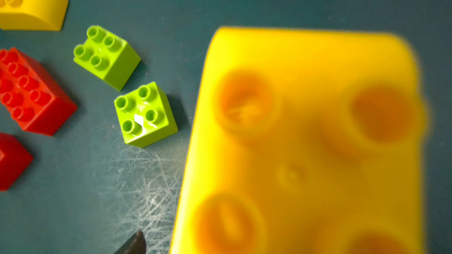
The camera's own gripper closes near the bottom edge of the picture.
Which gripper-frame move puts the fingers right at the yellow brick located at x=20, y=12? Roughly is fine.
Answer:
left by 17 centimetres, up by 12 centimetres, forward by 12 centimetres
